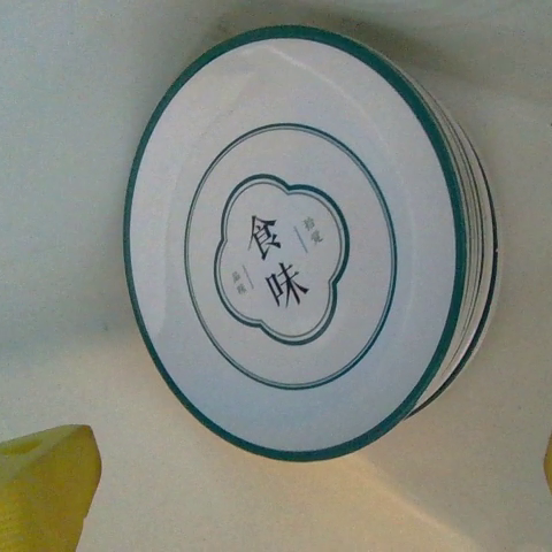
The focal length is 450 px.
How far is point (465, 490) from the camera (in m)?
0.213
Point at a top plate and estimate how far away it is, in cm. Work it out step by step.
Pixel: (296, 232)
Edges: (294, 27), (294, 459)
Apparent span = 459 - 27 = 432 px
Real span: about 17.3 cm
Distance = focal length * real span / apparent span = 450 * 17.3 / 432 = 18.0 cm
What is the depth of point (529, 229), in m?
0.187
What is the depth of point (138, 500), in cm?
18.8
